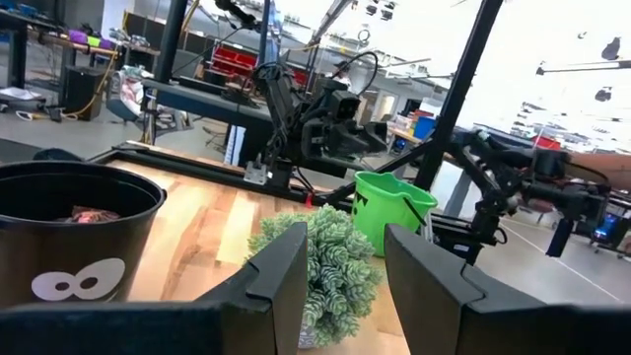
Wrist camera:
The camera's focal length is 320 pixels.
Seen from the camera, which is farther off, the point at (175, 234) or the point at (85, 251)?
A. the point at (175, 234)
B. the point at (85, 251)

A

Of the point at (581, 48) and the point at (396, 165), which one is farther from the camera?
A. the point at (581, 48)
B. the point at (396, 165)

A

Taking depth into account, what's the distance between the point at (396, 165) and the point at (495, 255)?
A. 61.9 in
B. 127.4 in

B

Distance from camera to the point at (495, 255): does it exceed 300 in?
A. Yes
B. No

B

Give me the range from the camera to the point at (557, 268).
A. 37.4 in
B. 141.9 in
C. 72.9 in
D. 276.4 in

B

